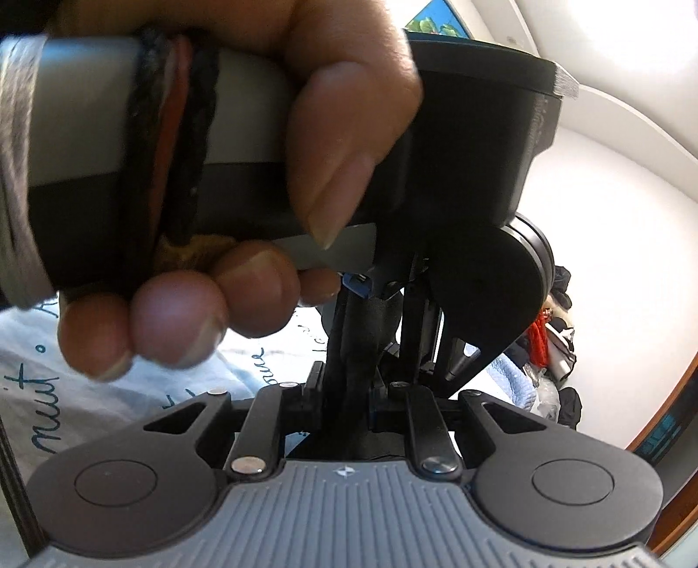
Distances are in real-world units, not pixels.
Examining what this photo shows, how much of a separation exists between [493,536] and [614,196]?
320.0cm

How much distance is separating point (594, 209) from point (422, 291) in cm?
301.8

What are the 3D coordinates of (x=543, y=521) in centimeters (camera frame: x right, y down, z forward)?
(3.3, 3.8, 3.7)

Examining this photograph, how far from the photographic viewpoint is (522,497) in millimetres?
44

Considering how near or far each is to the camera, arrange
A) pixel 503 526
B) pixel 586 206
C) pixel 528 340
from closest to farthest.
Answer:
1. pixel 503 526
2. pixel 528 340
3. pixel 586 206

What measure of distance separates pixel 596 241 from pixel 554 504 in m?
2.92

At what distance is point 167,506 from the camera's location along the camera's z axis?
0.135 feet

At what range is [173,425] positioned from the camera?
7.3 centimetres

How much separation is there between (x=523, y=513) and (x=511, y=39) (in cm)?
351.0

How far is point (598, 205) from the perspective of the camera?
2.13 m

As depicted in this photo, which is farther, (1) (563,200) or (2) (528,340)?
(1) (563,200)

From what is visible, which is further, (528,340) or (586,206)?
(586,206)

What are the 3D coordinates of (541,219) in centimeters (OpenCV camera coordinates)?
(170.7, -66.5, 244.4)

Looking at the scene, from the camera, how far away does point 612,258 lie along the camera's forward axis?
6.474 feet

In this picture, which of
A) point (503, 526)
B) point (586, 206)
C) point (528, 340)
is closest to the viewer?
point (503, 526)

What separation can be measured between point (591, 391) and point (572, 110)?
102.14 inches

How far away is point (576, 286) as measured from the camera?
2.13 meters

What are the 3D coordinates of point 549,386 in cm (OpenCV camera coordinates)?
(138.6, 62.2, 186.3)

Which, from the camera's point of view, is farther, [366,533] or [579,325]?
[579,325]

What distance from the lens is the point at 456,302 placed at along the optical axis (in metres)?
0.12

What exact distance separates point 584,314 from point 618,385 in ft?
2.06

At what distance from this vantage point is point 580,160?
7.604 ft

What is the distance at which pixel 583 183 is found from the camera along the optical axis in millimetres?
2267
